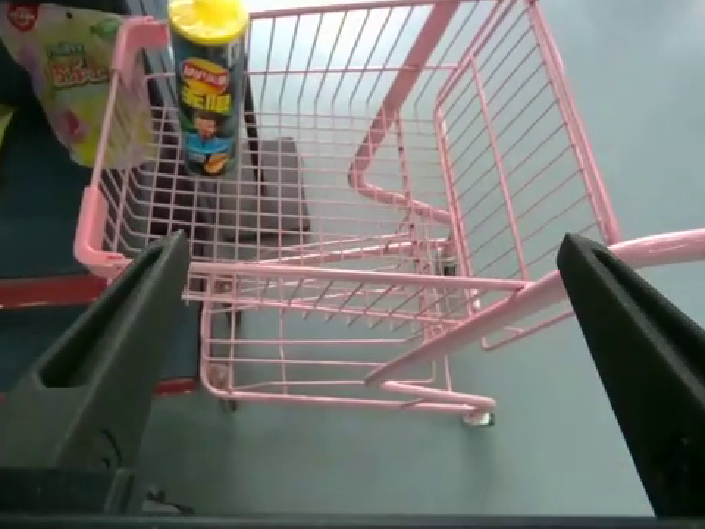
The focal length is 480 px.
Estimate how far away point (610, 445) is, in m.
1.108
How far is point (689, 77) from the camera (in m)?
1.626
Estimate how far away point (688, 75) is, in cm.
162.5
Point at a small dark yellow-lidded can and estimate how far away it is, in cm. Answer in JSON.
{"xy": [207, 109], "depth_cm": 48.6}
